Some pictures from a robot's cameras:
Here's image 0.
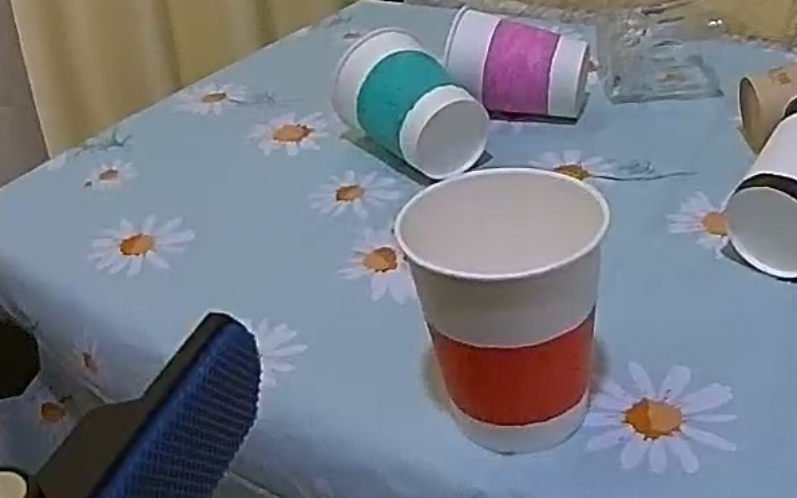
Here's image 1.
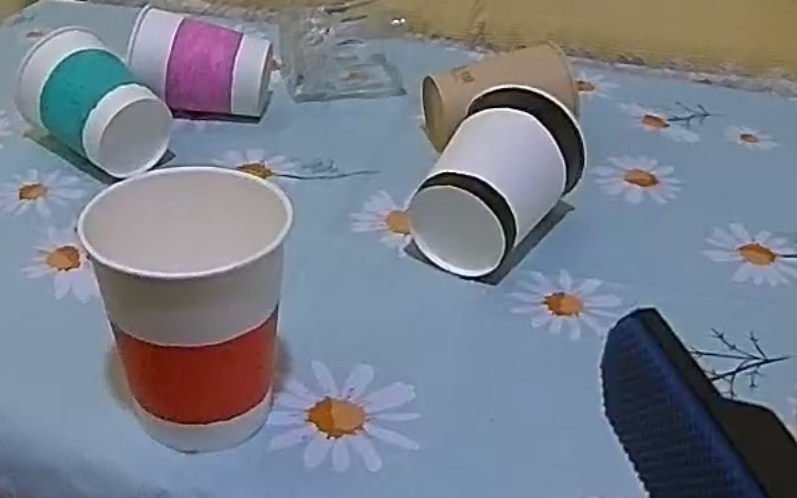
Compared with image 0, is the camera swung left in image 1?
no
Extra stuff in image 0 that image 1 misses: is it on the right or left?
left
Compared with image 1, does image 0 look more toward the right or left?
left
